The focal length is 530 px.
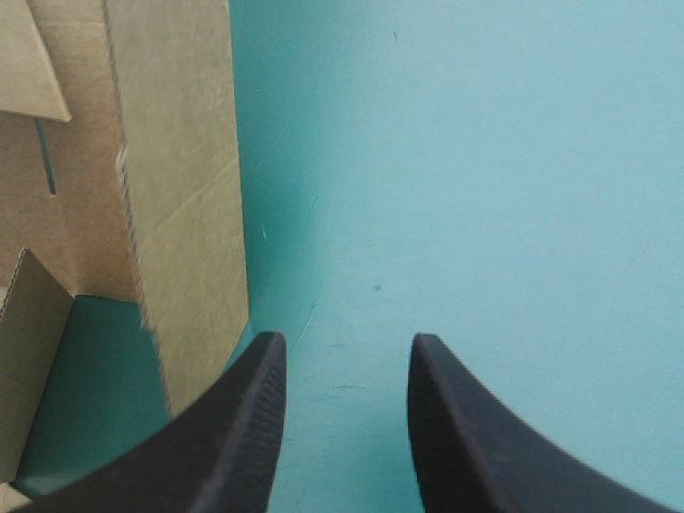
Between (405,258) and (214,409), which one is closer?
(214,409)

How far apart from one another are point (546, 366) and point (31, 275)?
0.849ft

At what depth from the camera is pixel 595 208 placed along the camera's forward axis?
0.30 meters

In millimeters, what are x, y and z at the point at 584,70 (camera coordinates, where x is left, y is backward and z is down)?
(-150, -328, -100)

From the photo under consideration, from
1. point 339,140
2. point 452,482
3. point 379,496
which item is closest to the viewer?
point 452,482

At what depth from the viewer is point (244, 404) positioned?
0.09 meters

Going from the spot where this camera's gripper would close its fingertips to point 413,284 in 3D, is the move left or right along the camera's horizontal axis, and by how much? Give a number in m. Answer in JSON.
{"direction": "right", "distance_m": 0.039}

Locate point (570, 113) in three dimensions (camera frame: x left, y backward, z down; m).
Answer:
(-0.137, -0.319, -0.071)

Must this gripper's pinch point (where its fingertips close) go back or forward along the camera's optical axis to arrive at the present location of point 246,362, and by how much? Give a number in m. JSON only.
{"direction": "back", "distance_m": 0.021}

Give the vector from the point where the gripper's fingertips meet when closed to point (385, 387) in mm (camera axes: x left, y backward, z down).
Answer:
(-22, -151, 48)

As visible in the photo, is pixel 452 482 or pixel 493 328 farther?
pixel 493 328

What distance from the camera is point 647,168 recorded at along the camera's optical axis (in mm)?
301

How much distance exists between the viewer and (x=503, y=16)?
1.141ft

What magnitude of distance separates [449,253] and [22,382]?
0.750 feet

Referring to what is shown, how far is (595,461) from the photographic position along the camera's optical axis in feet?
0.83

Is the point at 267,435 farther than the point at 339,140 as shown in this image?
No

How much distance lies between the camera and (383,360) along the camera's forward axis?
0.28m

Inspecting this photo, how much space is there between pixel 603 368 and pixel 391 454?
115 millimetres

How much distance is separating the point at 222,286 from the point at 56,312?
0.10 metres

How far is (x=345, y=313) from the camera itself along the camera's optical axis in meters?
0.29

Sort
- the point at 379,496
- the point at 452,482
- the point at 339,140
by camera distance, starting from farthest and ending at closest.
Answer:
the point at 339,140, the point at 379,496, the point at 452,482

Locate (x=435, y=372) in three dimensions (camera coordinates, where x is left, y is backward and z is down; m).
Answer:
(-0.018, -0.099, 0.026)

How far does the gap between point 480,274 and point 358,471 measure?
0.394 feet

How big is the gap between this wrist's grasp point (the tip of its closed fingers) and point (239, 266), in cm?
16.4

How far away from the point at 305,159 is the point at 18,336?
0.18 m

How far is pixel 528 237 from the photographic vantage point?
0.967ft

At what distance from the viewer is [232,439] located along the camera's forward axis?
0.08 m
